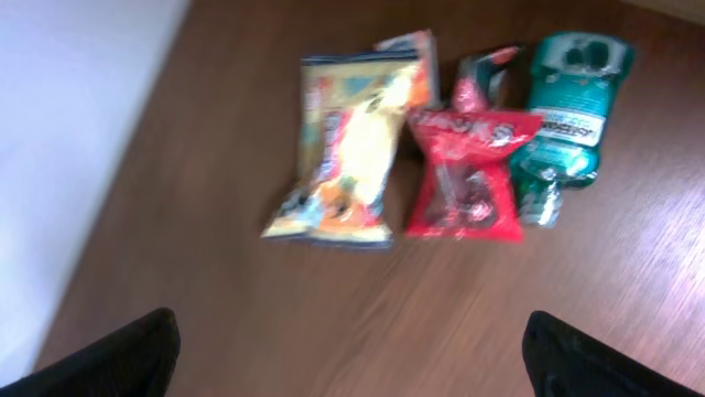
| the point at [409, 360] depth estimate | 38.4 cm |
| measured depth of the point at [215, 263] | 45.9 cm |
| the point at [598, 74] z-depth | 31.1 cm |
